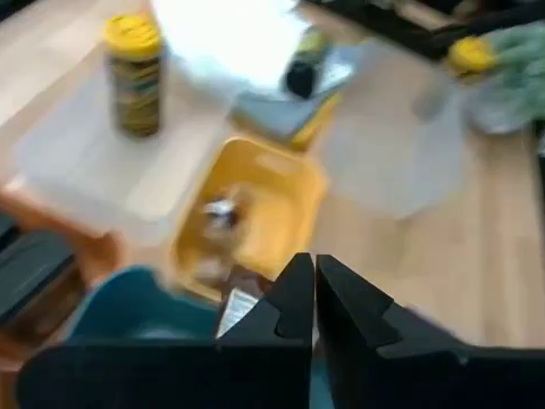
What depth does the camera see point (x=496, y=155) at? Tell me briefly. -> Looks like 21.6 in.
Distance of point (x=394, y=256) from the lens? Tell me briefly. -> It's about 15.6 in away.
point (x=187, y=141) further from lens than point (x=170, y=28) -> No.
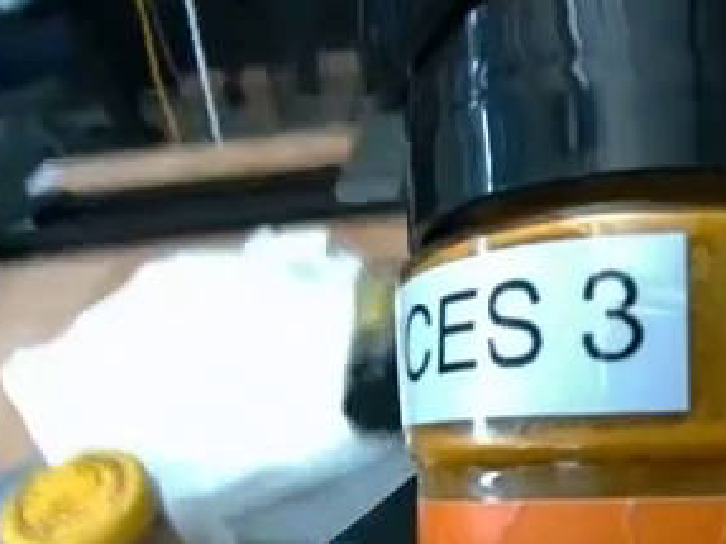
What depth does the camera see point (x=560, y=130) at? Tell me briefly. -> Looks like 2.2 in.
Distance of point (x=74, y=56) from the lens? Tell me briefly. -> It's about 88.8 in away.
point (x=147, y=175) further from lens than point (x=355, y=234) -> Yes.
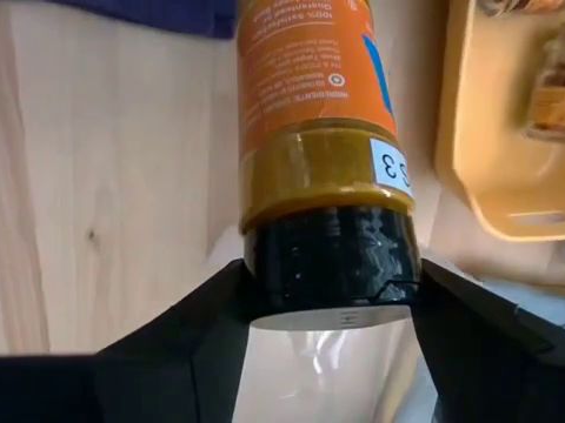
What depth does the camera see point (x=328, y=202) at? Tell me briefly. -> Looks like 3.3 in.
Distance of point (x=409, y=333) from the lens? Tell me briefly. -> It's about 10.4 in away.
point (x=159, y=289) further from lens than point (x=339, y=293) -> Yes.
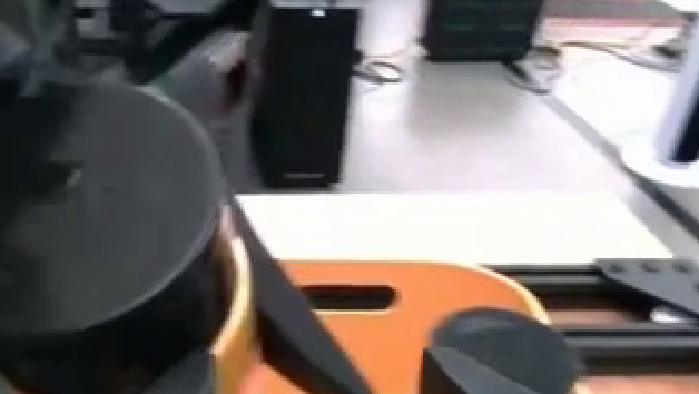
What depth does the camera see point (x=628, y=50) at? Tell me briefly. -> Looks like 154.3 in.
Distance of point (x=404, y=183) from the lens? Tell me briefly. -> It's about 97.1 in away.
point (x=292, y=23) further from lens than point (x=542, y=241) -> Yes.
